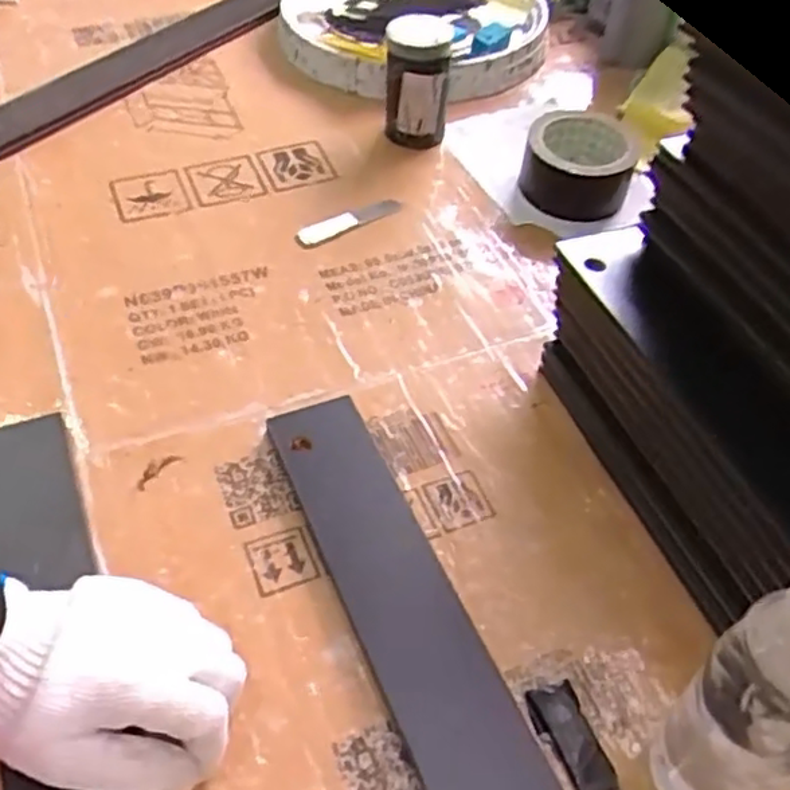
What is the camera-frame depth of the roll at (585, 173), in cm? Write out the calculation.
Edge pixels: (520, 167), (635, 167)
Actual size across the view: about 9.8 cm
Size in pixels = 635 - 520 = 115 px
Focal length: about 790 px
Depth = focal length * actual size / size in pixels = 790 * 9.8 / 115 = 67.3 cm
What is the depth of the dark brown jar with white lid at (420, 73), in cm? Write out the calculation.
Edge pixels: (419, 13), (419, 149)
Actual size across the view: about 11.9 cm
Size in pixels = 149 - 13 = 136 px
Depth = focal length * actual size / size in pixels = 790 * 11.9 / 136 = 69.1 cm
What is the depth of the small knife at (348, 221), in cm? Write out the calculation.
Edge pixels: (296, 241), (400, 203)
Actual size across the view: about 9.4 cm
Size in pixels = sqrt((400 - 296)^2 + (241 - 203)^2) = 111 px
Depth = focal length * actual size / size in pixels = 790 * 9.4 / 111 = 66.9 cm
